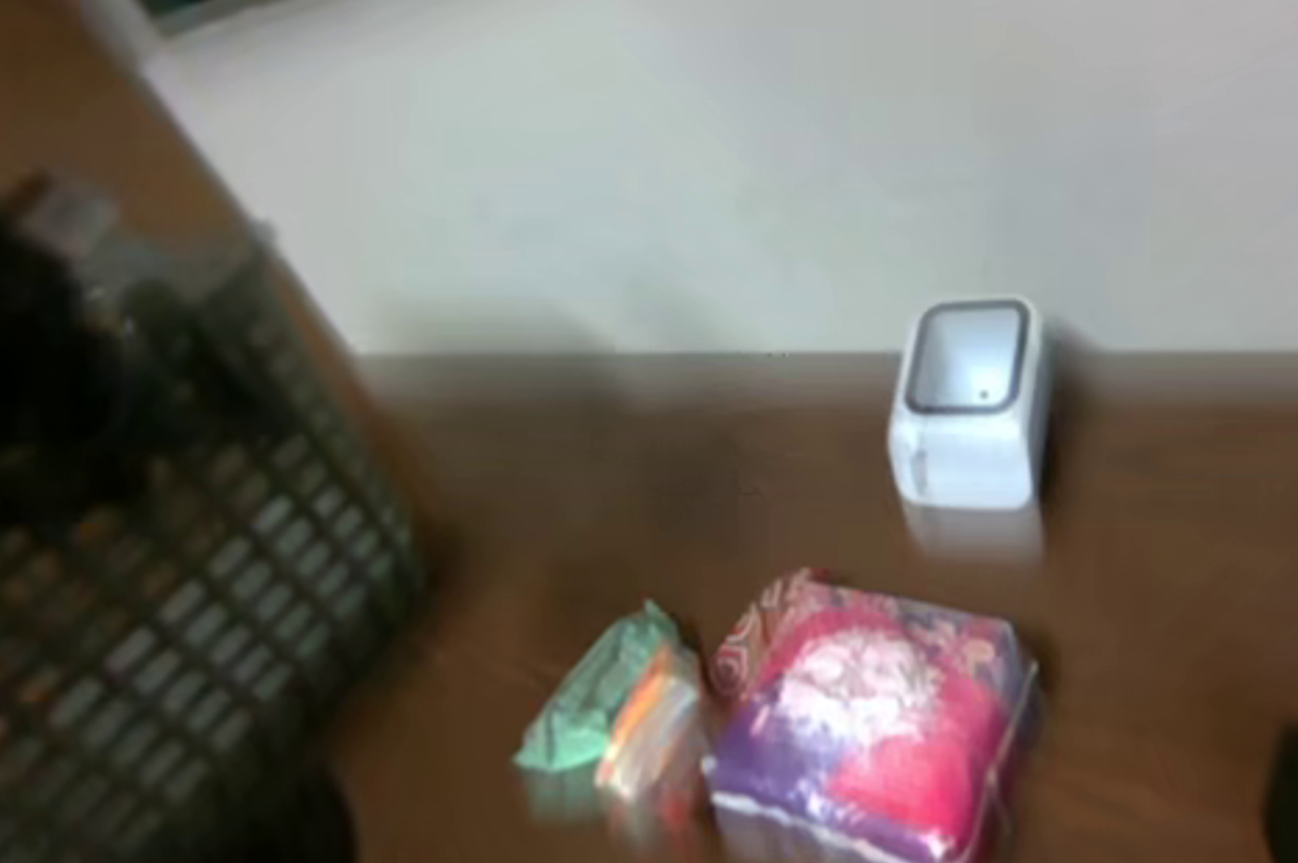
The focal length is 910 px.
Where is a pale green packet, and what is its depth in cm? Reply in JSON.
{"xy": [566, 730], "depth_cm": 50.7}
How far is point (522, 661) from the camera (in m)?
0.614
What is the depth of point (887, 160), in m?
0.590
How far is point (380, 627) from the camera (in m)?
0.650
